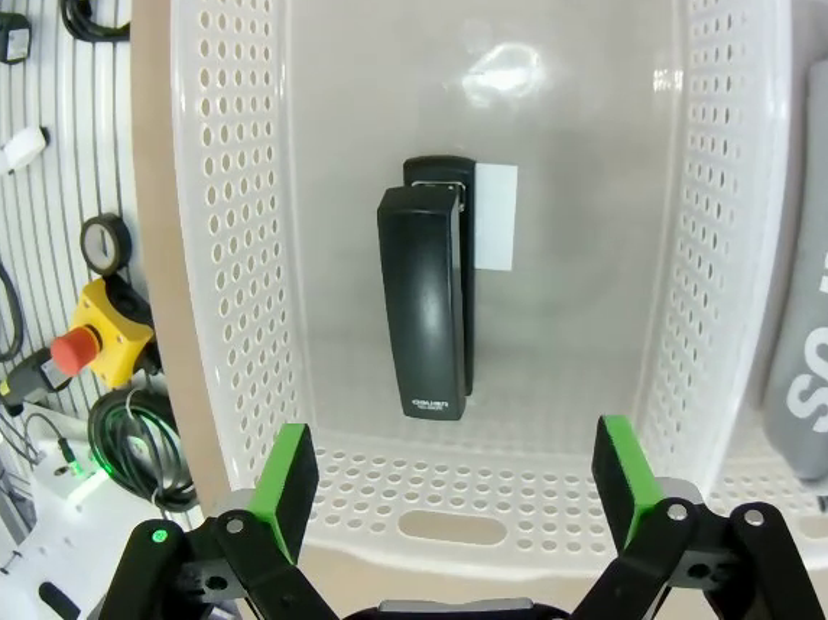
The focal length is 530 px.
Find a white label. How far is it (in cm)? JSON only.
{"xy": [496, 179], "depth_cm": 23.6}
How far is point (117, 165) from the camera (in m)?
0.417
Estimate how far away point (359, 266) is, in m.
0.261
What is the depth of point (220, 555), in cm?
8.7
